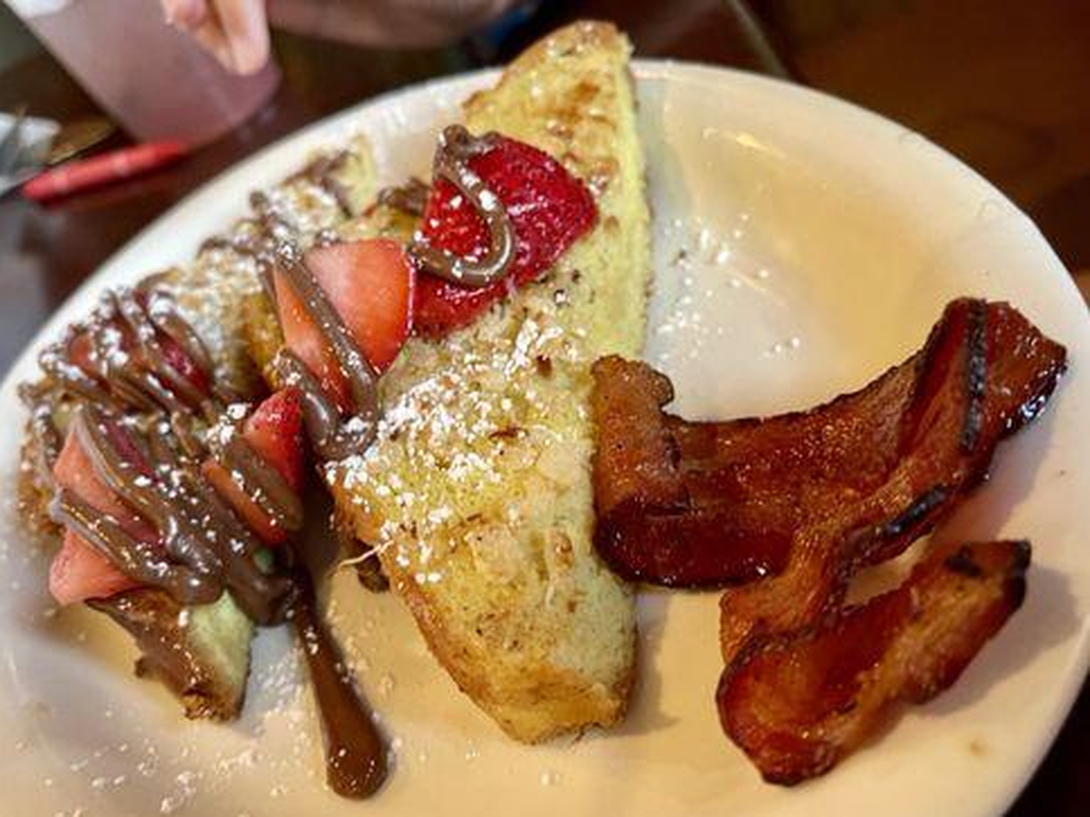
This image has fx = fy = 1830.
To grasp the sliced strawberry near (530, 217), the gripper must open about 2.7 cm.
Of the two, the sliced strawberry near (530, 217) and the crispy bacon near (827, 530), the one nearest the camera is the crispy bacon.
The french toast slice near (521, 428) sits 33.1 cm from the camera.
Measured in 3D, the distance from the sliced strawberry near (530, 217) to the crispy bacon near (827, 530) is 9.2 cm.
